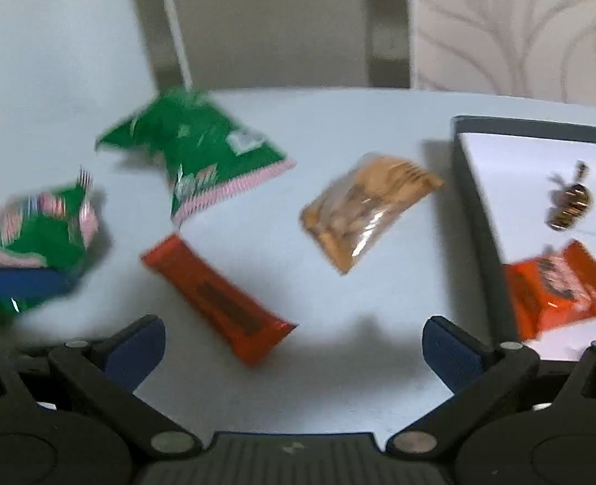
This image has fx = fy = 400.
which one closer to camera, the orange pack at (559, 291) or the dark box at (477, 220)?
Answer: orange pack
which one closer to camera, the white table at (378, 275) or the point at (367, 360)?
Answer: point at (367, 360)
which one closer to camera, the point at (457, 371) or the small dark sweet at (570, 203)?
Answer: point at (457, 371)
which one closer to camera, the point at (529, 167) or the orange bar at (219, 299)?
Answer: orange bar at (219, 299)
which one closer to camera, the point at (265, 318) or the point at (138, 483)?
Answer: point at (138, 483)
which one closer to camera, the point at (70, 399) or the point at (371, 257)?
Answer: point at (70, 399)
What is the Euclidean distance between the small dark sweet at (570, 203) and the point at (70, 399), in mm? Leave out the unit.
Answer: 292
